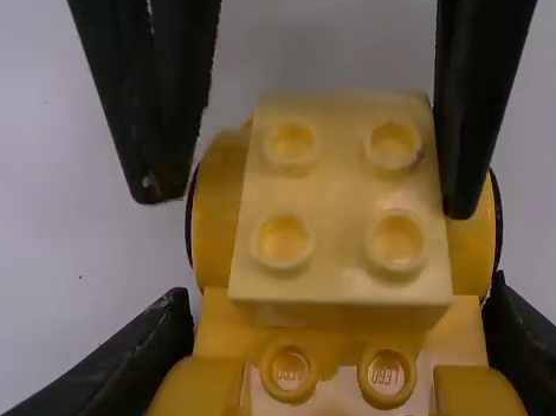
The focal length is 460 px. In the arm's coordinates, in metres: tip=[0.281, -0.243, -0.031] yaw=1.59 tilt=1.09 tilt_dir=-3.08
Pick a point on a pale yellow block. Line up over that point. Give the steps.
Pale yellow block: pixel (340, 259)
Spot straight below the gripper: (328, 316)
Offset right in the picture ~ 0.005 m
Offset up in the picture ~ -0.002 m
Picture right, in the arm's axes = (cos(yaw), sin(yaw)) = (cos(1.59), sin(1.59)) = (-0.019, 1.000)
Picture up, in the arm's axes = (-sin(yaw), cos(yaw)) = (-1.000, -0.019)
Move = offset right * picture right + offset up * picture up = 0.005 * (-0.019, 1.000) + (-0.002) * (-1.000, -0.019) = (0.002, 0.005) m
Goal = tip + move = (0.281, -0.243) + (0.002, 0.005) = (0.283, -0.238) m
Distance to move = sqrt(0.002**2 + 0.005**2) = 0.005 m
Lined up to begin with (within 0.02 m)? 0.005 < 0.02, so yes
